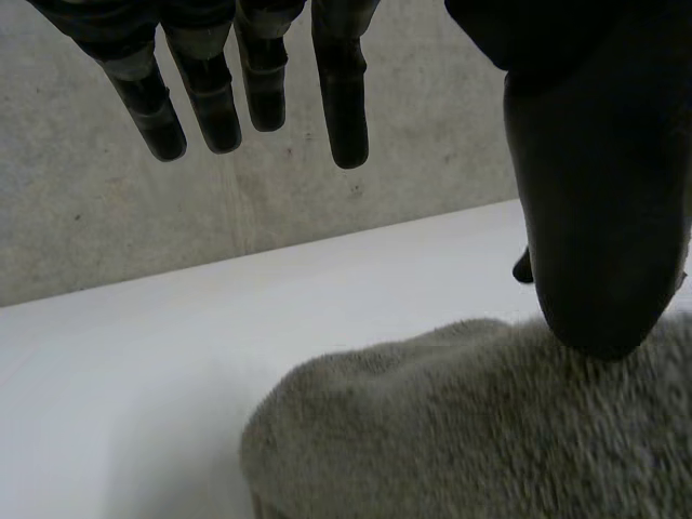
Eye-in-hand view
Tell me the distance from the viewpoint to the spot at pixel (x=145, y=453). [centimetres] No need to be exact.
approx. 29 centimetres

Need depth of the spot at pixel (x=390, y=97) from the camera. [centimetres] No need to be exact.
approx. 72 centimetres

What distance is the spot at pixel (x=466, y=176) from the camera at, in centimetres? No need to be exact.
approx. 84 centimetres

How long would a straight line from the spot at pixel (x=466, y=176) to the spot at pixel (x=271, y=371) be, in centimetres? No need to be exact.
approx. 62 centimetres

What depth would a depth sensor at the camera report for the spot at pixel (x=152, y=408), in centimetres? No need to be exact.
approx. 33 centimetres

What's the distance from my viewpoint to the spot at pixel (x=121, y=393), in centimetres? No need to be exact.
approx. 35 centimetres

Quick one: the spot at pixel (x=271, y=371) or the spot at pixel (x=283, y=176), which is farther out from the camera?
the spot at pixel (x=283, y=176)

